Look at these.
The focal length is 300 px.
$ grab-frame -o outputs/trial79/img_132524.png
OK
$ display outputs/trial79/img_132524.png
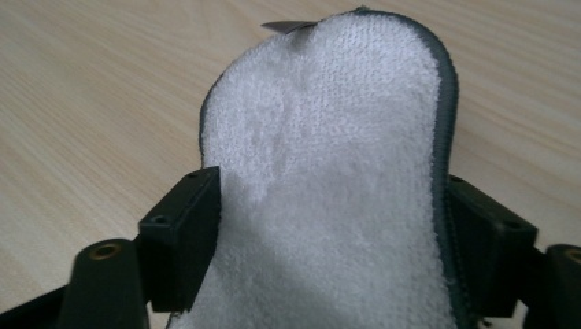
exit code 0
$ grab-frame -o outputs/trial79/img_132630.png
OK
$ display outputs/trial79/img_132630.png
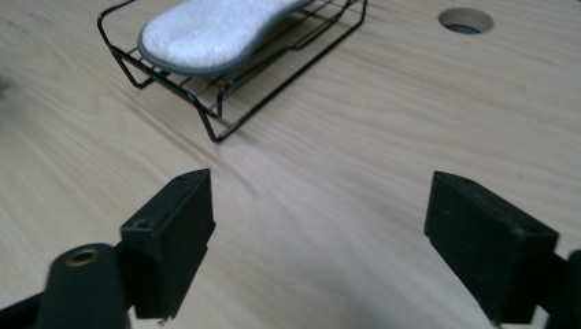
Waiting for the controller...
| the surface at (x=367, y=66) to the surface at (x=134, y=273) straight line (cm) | 24.1 |
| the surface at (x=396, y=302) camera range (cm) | 14.9 |
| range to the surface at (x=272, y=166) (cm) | 20.3 |
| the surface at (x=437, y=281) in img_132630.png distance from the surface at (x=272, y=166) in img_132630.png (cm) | 11.8 |
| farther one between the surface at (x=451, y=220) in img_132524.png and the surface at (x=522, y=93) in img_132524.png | surface at (x=522, y=93) in img_132524.png |
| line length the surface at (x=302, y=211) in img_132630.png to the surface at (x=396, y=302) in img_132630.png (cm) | 7.0 |
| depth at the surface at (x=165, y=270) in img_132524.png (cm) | 6.6 |
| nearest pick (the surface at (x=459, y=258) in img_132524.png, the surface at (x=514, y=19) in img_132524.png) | surface at (x=459, y=258) in img_132524.png |
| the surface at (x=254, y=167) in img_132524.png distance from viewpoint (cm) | 10.0 |
